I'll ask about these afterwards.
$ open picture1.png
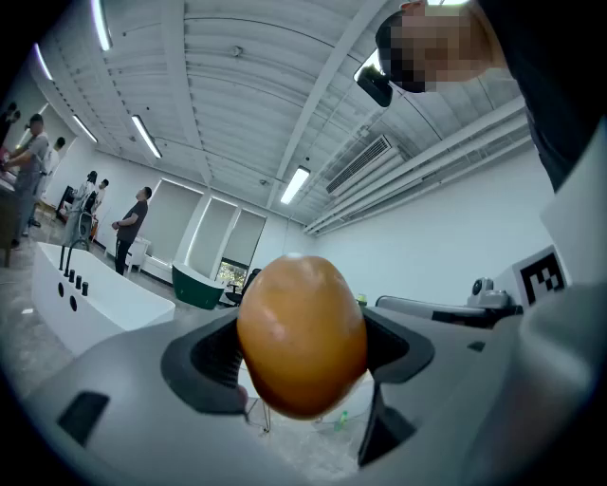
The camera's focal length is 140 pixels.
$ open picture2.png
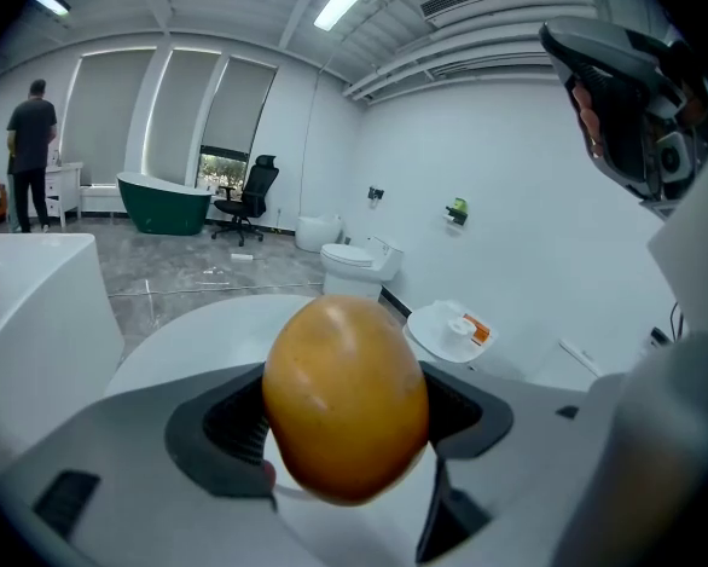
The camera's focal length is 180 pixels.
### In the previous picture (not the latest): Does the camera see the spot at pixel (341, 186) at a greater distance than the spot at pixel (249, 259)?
No

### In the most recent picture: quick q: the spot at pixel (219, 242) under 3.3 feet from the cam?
No

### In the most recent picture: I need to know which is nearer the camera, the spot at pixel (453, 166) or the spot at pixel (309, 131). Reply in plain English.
The spot at pixel (453, 166) is closer.

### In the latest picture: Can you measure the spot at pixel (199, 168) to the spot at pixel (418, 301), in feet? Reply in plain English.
About 11.0 feet, straight-line.

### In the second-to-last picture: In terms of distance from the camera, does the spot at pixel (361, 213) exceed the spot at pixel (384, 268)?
Yes

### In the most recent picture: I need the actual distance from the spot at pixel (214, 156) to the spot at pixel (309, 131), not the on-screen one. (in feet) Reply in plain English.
About 4.8 feet, straight-line.

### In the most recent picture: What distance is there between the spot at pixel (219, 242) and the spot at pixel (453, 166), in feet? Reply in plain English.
8.6 feet or so.

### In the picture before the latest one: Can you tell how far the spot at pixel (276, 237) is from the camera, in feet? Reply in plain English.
Close to 12.6 feet.

